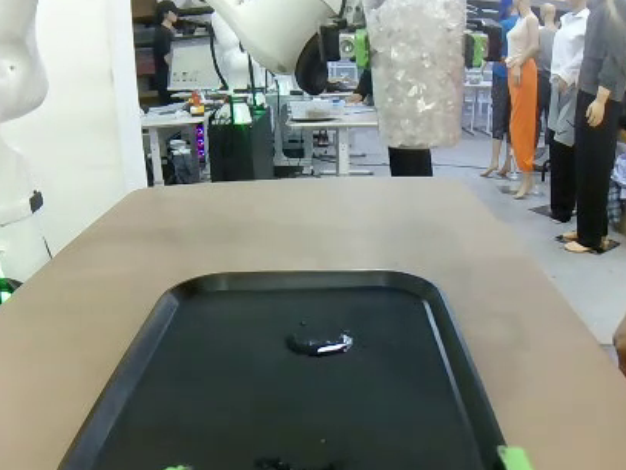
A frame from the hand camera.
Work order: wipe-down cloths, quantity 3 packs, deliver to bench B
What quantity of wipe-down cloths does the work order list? The work order lists 3 packs of wipe-down cloths.
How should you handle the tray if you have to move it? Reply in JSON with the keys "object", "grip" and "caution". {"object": "black tray", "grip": "hold it by the raised rim on opposite sides", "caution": "keep it level and move slowly so nothing on it slides or spills"}
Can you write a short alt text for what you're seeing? A black tray with a shiny wet-looking patch sits on a brown table in a workshop, with clothed mannequins in the background.
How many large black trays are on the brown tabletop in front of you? Just one.
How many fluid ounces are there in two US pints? Two US pints are 32 US fluid ounces.
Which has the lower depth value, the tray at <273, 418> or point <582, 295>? the tray at <273, 418>
